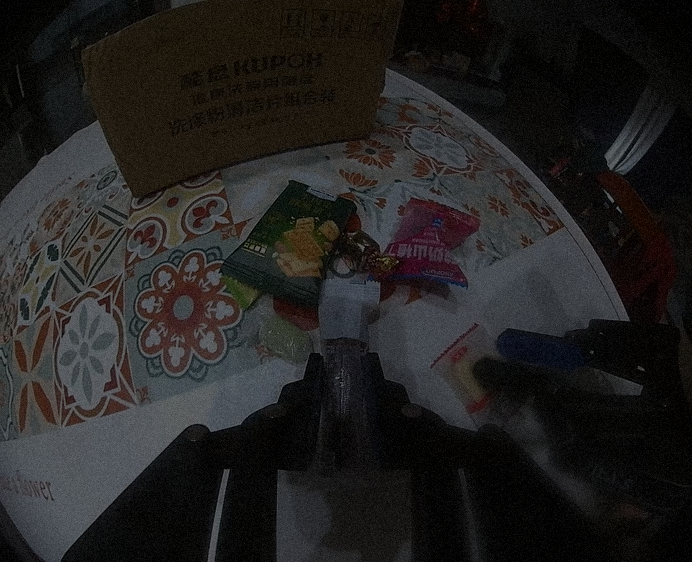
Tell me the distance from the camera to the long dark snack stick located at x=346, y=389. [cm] 11.2 cm
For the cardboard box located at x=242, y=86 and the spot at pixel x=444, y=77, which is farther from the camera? The spot at pixel x=444, y=77
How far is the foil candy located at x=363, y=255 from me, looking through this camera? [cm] 14.7 cm
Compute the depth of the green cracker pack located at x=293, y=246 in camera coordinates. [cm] 13.8 cm
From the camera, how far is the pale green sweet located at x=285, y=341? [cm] 13.2 cm
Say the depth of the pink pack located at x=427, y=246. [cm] 14.5 cm
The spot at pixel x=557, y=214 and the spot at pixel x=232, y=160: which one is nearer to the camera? The spot at pixel x=232, y=160
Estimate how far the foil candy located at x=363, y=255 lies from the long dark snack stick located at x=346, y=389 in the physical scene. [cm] 7.3 cm
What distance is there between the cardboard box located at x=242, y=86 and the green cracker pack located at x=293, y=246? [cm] 13.1 cm
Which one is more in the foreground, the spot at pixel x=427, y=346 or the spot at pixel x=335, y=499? The spot at pixel x=335, y=499
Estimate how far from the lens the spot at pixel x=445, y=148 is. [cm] 25.5 cm
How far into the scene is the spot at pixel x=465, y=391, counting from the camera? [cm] 13.5 cm
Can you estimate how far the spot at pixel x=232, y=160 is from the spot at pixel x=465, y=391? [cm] 24.4 cm
